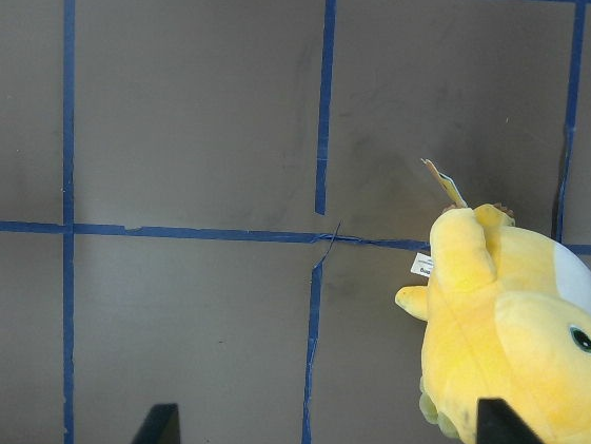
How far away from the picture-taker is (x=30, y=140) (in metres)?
0.46

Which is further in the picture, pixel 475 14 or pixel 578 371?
pixel 475 14

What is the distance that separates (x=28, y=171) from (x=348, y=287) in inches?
12.85

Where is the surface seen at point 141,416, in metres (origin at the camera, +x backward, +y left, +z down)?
(-0.485, 0.155, 0.195)

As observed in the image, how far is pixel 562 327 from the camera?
28.9 cm

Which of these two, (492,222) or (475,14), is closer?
(492,222)

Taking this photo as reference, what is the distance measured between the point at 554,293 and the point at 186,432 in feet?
1.19

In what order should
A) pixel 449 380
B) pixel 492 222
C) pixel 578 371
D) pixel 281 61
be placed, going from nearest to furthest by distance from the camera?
pixel 578 371
pixel 449 380
pixel 492 222
pixel 281 61

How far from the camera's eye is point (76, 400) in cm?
48.2

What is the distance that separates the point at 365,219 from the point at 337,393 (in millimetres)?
176

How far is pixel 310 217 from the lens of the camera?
0.47 metres

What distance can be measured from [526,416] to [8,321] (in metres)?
0.46

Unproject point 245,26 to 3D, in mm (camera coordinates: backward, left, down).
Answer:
(-458, 46, -181)

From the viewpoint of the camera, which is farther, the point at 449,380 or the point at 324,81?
the point at 324,81

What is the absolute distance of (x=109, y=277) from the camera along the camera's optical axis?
47.3cm

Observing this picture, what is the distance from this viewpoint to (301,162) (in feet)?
1.54

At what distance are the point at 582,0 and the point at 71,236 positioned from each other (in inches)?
20.96

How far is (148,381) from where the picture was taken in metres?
0.48

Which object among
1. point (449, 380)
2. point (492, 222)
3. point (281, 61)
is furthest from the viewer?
point (281, 61)

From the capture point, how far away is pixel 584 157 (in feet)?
1.55

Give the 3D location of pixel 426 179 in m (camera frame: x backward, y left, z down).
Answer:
(-0.472, -0.125, -0.040)

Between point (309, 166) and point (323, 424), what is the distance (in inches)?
10.18

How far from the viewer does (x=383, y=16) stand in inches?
18.12
